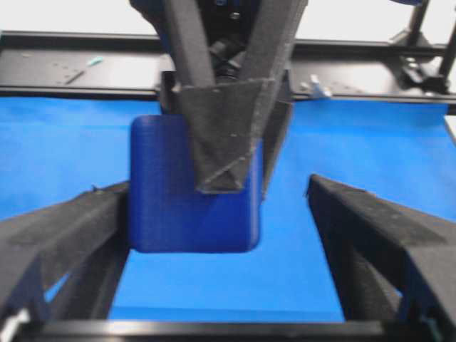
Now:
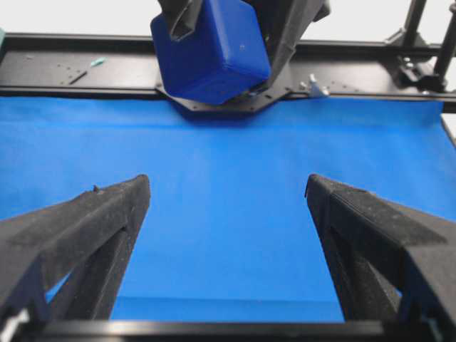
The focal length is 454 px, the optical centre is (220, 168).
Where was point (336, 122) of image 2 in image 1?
[338, 123]
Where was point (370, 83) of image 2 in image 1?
[372, 83]
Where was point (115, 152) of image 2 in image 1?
[111, 154]
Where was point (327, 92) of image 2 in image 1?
[329, 94]
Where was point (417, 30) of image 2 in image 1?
[421, 30]
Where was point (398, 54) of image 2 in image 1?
[401, 54]
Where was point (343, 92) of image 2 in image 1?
[345, 93]
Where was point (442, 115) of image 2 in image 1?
[445, 117]
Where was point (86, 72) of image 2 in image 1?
[83, 71]
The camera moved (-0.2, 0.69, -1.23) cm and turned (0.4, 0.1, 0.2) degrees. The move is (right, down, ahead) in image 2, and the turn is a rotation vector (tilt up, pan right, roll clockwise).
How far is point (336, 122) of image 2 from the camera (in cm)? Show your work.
Same point in image 1: (338, 123)
Lens distortion: small
Without the rotation = (338, 123) rotated by (-0.4, -0.1, -0.2) degrees = (337, 126)
Parallax in y = 126 - 122 = 4 px, too small to triangulate
Estimated depth ~ 63.0 cm
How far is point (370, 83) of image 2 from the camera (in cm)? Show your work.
Same point in image 1: (372, 83)
Lens distortion: small
Without the rotation = (372, 83) rotated by (-0.4, -0.1, -0.2) degrees = (371, 86)
Parallax in y = 86 - 83 = 3 px, too small to triangulate
Estimated depth ~ 71.3 cm
